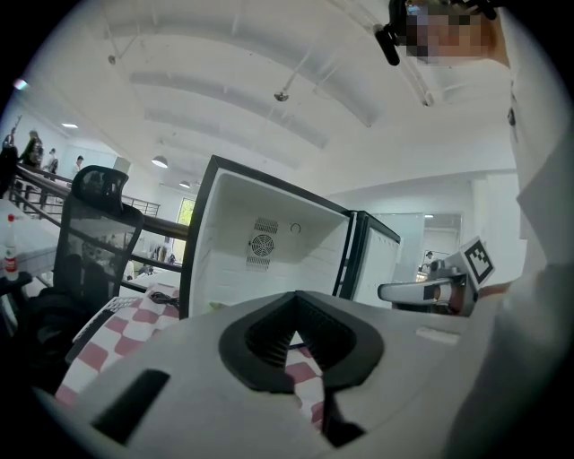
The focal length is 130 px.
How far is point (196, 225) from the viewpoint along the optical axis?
0.754 feet

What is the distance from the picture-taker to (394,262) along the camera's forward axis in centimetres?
53.9

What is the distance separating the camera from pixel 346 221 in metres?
0.401

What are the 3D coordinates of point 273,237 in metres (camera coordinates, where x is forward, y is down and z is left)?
(0.519, 0.037, 0.059)

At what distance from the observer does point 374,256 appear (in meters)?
0.407

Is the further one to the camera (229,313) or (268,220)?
(268,220)

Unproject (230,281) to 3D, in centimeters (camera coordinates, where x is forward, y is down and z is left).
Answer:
(45.4, 19.9, 20.9)

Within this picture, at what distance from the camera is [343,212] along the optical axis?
15.58 inches

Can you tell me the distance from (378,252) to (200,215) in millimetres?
530

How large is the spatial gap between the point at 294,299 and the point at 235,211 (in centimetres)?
41.7

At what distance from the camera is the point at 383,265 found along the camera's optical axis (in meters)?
0.460

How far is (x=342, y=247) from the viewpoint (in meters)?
0.396

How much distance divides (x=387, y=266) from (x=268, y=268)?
49.0cm

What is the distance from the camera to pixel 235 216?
0.453 metres

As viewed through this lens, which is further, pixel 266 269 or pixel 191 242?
pixel 266 269

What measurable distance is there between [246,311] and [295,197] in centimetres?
28.4

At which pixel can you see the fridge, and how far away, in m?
(261, 241), 0.500 m

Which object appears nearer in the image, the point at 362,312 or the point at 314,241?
the point at 362,312
